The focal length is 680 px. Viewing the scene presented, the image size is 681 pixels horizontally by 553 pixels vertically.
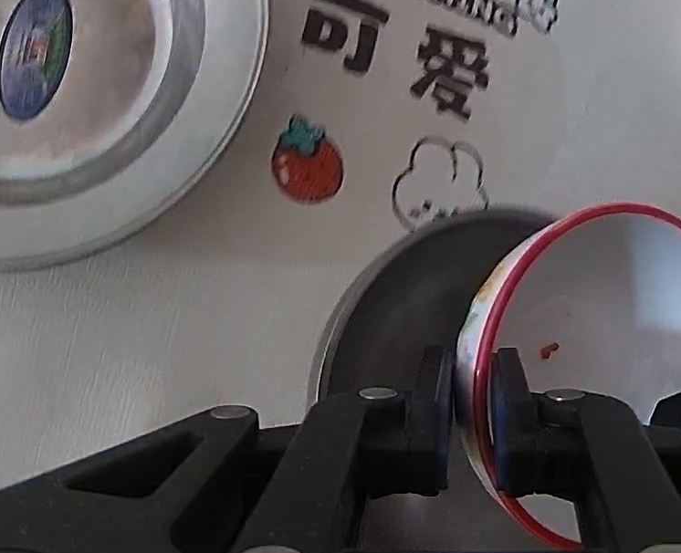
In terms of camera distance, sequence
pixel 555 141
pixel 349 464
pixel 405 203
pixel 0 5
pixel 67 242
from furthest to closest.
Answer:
pixel 555 141
pixel 405 203
pixel 0 5
pixel 67 242
pixel 349 464

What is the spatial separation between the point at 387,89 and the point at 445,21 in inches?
1.68

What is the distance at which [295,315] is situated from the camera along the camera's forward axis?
0.758ft

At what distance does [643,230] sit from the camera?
6.24 inches

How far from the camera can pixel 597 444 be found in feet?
0.282

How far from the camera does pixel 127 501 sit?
0.074 m

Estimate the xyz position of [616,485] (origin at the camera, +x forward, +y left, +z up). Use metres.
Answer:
(0.073, -0.031, -0.026)

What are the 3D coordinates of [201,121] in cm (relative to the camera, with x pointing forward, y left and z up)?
(19.6, 4.2, 4.4)

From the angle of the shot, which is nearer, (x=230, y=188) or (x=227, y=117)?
(x=227, y=117)

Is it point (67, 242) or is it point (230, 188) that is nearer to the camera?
point (67, 242)

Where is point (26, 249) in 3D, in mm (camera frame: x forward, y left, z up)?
(174, 87, 5)

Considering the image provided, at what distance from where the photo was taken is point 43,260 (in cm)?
17.4

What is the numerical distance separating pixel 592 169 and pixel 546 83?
0.043m

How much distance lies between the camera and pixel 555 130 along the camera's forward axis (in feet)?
0.896

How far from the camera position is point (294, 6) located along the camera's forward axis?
24.2 centimetres

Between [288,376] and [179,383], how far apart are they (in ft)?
0.120

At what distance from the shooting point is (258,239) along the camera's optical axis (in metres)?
0.230

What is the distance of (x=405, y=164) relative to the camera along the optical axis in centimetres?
25.0

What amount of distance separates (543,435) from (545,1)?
0.793ft

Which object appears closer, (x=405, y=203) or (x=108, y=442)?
(x=108, y=442)

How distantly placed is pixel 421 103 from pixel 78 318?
148mm

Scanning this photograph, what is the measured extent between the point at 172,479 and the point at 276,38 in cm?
19.3

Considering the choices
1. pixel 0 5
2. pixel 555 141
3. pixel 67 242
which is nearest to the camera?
pixel 67 242
